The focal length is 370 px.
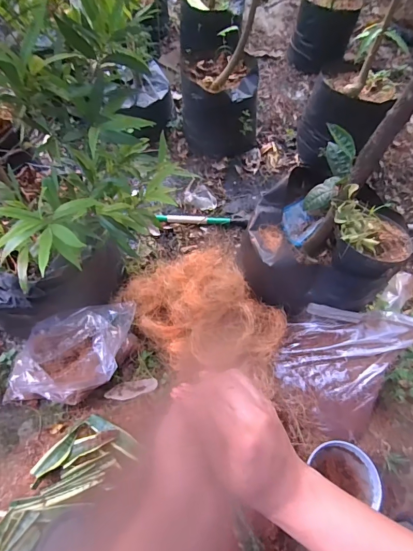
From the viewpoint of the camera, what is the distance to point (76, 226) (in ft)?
1.73

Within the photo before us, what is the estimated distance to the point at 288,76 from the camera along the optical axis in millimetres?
1542

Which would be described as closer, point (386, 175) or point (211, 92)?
point (211, 92)

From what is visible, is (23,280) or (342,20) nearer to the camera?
(23,280)

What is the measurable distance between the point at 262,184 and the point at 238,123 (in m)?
0.21

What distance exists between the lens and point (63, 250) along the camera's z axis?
445mm

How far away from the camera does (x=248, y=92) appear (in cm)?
117.2

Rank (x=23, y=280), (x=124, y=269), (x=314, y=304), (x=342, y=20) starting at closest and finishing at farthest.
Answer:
(x=23, y=280)
(x=314, y=304)
(x=124, y=269)
(x=342, y=20)

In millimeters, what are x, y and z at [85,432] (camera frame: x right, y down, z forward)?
(-265, 341, 799)

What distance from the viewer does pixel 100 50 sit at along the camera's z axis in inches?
19.44

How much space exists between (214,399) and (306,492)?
11.8 centimetres

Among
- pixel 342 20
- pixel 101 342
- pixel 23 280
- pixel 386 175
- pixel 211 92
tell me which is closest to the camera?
pixel 23 280

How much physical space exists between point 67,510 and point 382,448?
673 millimetres

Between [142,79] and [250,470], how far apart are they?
4.218 feet

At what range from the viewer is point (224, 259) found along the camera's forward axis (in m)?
1.08

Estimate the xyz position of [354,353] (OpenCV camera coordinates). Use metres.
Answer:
(0.312, 0.166, 0.775)

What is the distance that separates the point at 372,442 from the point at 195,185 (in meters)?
0.89

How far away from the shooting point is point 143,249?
1.08 metres

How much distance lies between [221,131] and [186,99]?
6.03 inches

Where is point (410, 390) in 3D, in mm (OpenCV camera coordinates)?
(487, 276, 877)

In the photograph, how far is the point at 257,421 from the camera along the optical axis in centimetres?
31.1

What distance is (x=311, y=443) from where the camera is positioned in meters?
0.77

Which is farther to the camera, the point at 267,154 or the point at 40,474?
the point at 267,154
